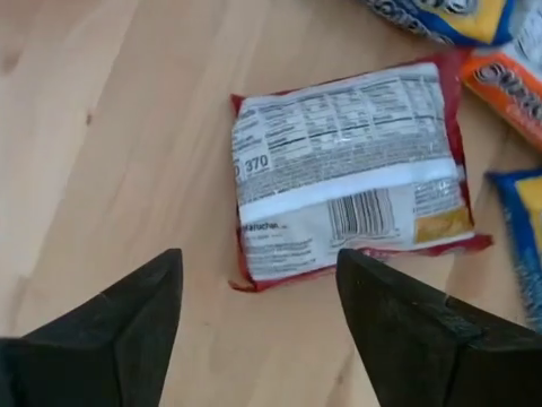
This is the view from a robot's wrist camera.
<question>How far must I push the gripper forward so the fingertips line up with the blue Maruchan soy sauce packet seen at <465, 23> in centimeters?</question>
<answer>roughly 11.6 cm</answer>
<question>Right or left: which way to slide the gripper toward the blue Maruchan soy sauce packet seen at <465, 23>?</question>
<answer>right</answer>
<question>Measure how far the blue Maruchan soy sauce packet seen at <465, 23> sits above or below the gripper's centerline in the wrist view. [centimeters]</question>
<answer>up: 8.1 cm</answer>
